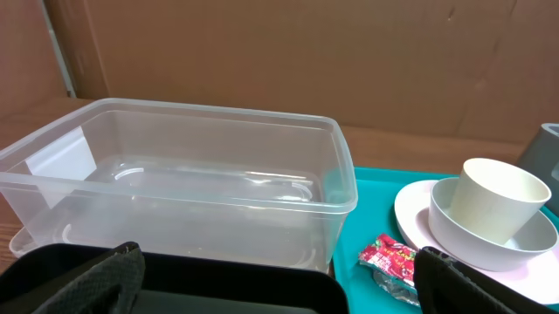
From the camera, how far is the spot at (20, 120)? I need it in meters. About 0.541 meters from the camera.
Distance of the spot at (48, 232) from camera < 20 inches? Yes.
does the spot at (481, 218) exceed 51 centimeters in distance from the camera No.
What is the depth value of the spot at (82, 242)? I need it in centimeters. Around 29.0 centimeters.
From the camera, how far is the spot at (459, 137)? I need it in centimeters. Approximately 60.0 centimeters.
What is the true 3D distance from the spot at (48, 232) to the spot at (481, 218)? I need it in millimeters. Roughly 438 millimeters in a straight line.
